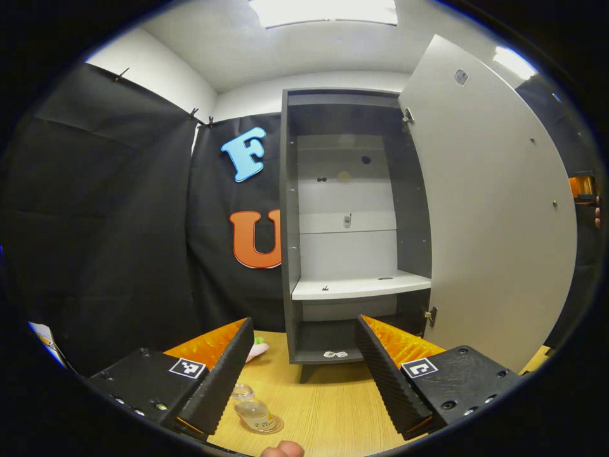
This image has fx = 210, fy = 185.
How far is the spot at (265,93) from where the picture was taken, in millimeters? 1448
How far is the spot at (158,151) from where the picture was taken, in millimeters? 715
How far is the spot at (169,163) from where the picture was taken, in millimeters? 780
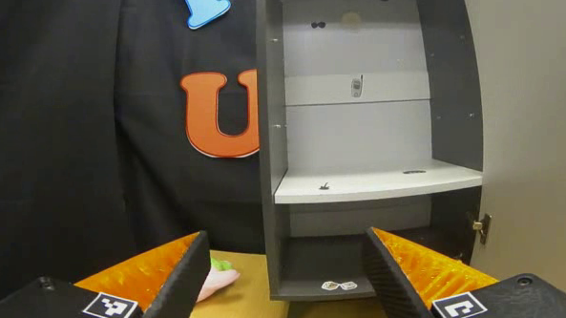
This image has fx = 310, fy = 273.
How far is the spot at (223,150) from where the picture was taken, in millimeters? 900
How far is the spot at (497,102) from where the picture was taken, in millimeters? 349
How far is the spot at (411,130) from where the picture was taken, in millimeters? 662
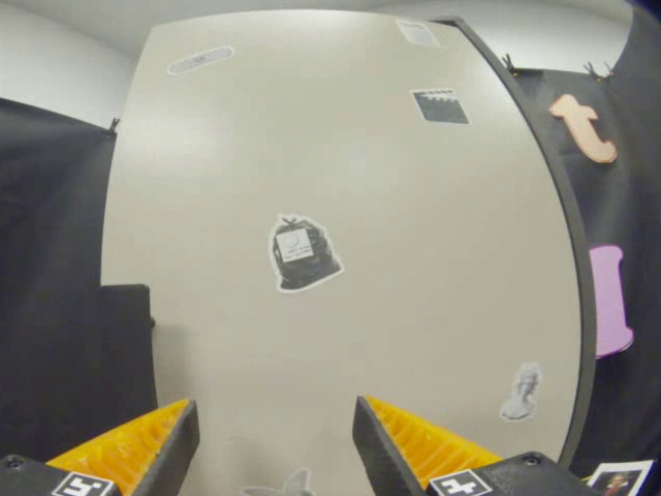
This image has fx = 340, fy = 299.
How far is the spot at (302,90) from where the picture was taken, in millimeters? 355
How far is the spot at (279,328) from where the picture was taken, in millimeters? 287
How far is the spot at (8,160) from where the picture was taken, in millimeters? 641
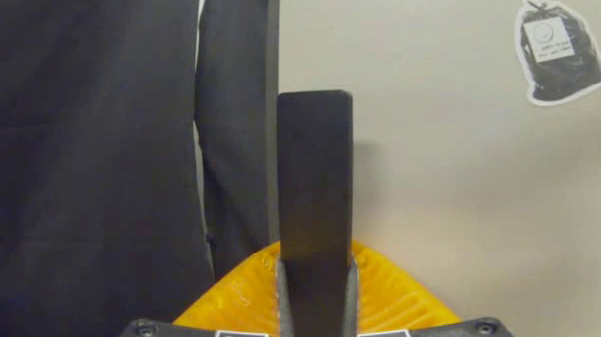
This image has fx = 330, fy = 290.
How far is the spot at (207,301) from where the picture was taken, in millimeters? 92
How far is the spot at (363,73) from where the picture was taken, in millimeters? 140
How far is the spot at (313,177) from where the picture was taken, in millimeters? 121
